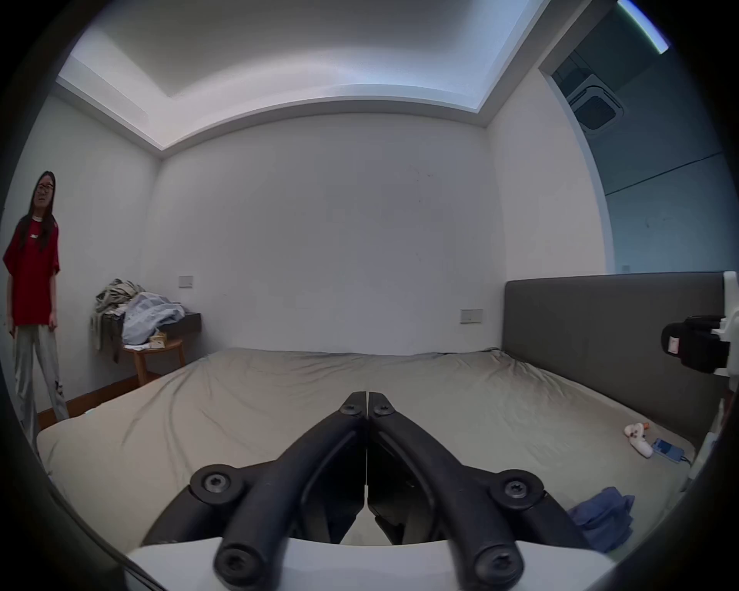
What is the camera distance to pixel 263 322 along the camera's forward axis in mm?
1367

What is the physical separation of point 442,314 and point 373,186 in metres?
0.972

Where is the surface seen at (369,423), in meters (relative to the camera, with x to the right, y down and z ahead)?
(0.000, 0.054, 0.084)

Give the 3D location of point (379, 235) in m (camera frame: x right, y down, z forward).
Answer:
(0.062, -0.394, 1.366)

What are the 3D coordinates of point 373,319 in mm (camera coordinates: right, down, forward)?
(25, 144, 1375)

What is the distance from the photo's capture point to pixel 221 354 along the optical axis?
3.872ft

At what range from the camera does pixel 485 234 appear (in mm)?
1369

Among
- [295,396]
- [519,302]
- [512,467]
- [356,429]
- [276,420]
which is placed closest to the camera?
[356,429]

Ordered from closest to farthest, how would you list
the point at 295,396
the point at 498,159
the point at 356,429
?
the point at 356,429, the point at 295,396, the point at 498,159

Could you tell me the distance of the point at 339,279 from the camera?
1.368 metres

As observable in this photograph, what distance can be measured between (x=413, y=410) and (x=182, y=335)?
1.463 meters

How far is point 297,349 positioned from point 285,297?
1.146 ft

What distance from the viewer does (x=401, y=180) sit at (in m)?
1.359

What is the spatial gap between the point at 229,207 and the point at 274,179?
0.406m

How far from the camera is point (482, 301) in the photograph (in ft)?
4.522

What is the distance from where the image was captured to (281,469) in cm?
4.8

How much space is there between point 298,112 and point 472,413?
86.84 inches

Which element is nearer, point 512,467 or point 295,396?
point 512,467

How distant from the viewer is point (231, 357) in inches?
44.90

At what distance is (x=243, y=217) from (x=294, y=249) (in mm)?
502

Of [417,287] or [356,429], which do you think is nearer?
[356,429]

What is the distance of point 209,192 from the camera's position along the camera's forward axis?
1345 millimetres

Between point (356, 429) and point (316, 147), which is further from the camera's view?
point (316, 147)
